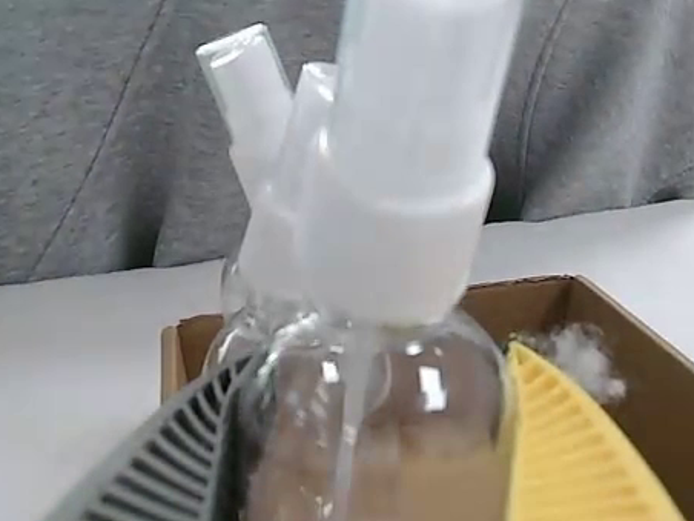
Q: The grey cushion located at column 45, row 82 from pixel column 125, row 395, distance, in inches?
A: The actual distance between the grey cushion located at column 45, row 82 and pixel column 125, row 395 is close to 5.5 inches.
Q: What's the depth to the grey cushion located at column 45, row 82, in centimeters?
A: Measured from the camera, the grey cushion located at column 45, row 82 is 29.7 centimeters away.
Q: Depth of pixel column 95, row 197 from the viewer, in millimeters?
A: The estimated depth of pixel column 95, row 197 from the camera is 330 millimeters.
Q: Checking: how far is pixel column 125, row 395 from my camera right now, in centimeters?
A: From the viewpoint of this photo, pixel column 125, row 395 is 27.2 centimeters away.
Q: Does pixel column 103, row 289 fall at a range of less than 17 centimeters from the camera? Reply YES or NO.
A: NO
